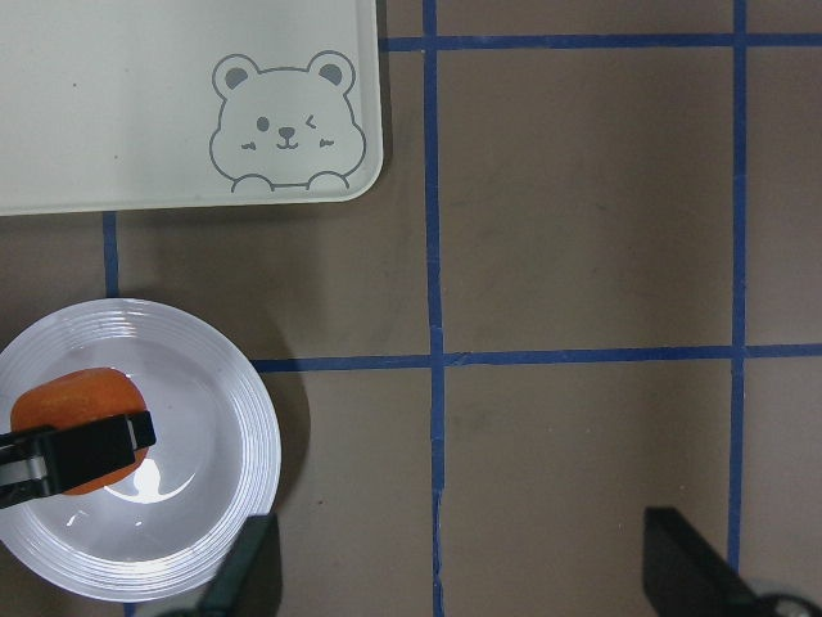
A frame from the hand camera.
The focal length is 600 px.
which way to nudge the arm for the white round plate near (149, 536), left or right Left
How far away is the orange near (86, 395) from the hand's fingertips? About 25.3 centimeters
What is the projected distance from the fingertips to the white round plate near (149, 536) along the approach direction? About 28.0 centimeters
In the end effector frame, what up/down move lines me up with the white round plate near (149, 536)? Down by 14.8 centimeters
